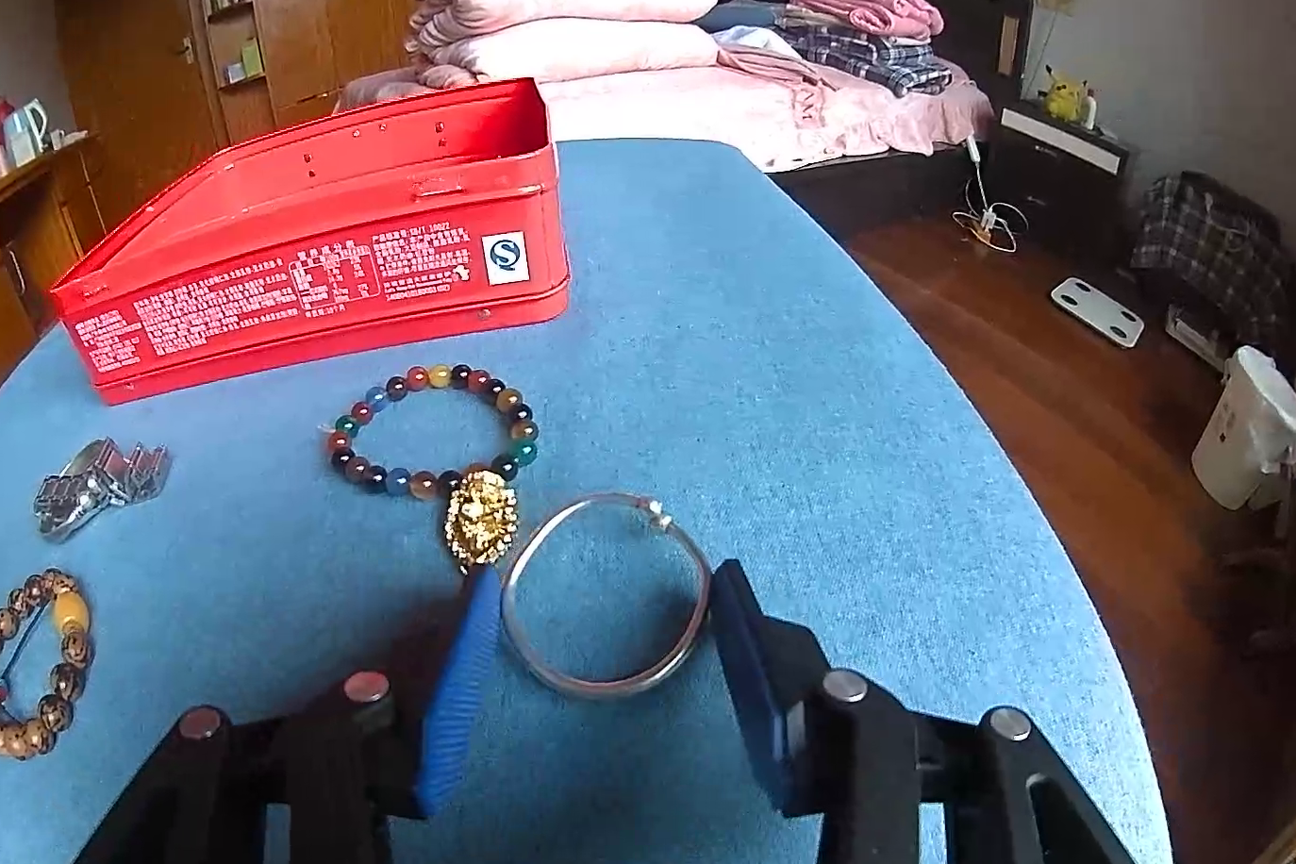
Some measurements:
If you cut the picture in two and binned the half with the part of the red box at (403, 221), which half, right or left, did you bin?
left

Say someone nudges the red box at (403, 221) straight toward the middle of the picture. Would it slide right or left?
right

